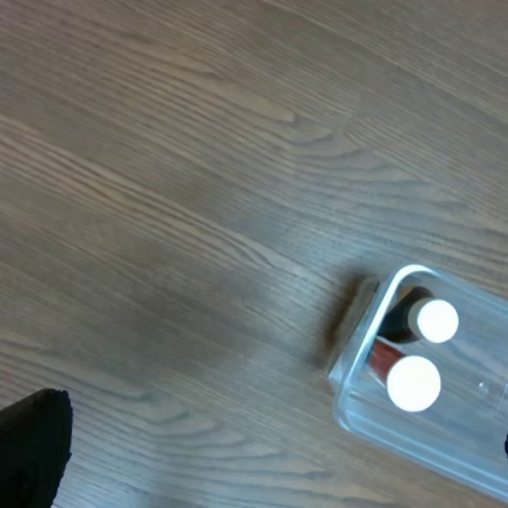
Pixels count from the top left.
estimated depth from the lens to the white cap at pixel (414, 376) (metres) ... 0.284
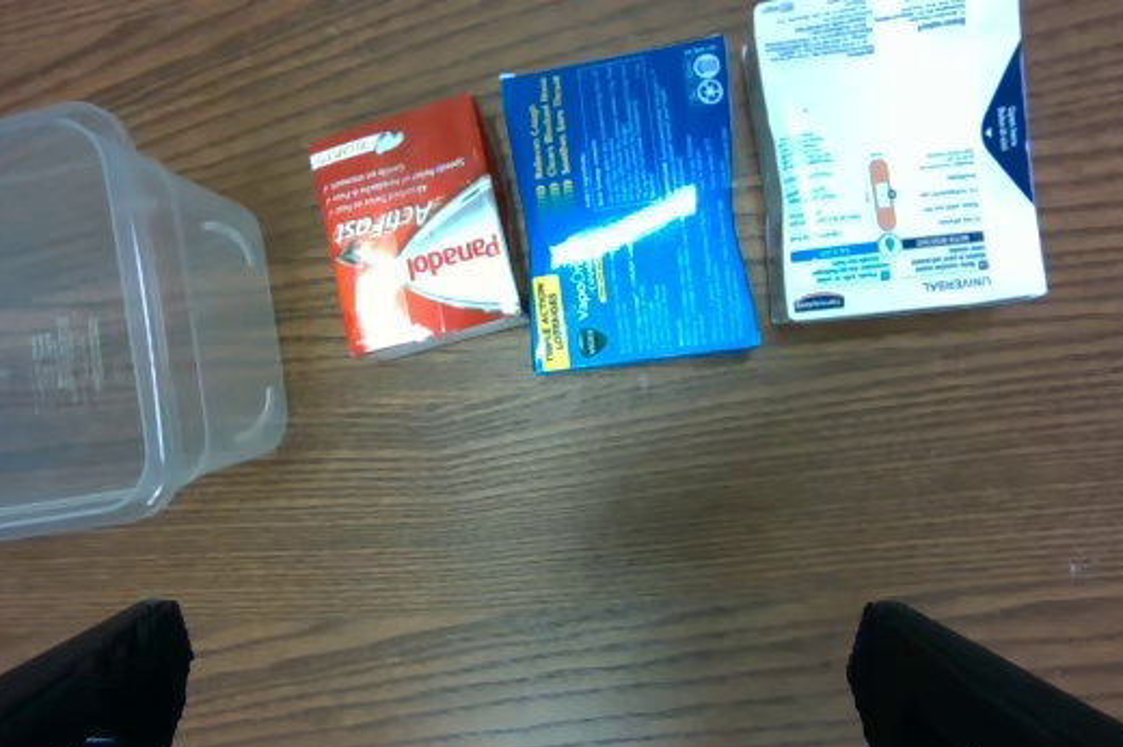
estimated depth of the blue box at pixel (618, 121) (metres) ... 0.251
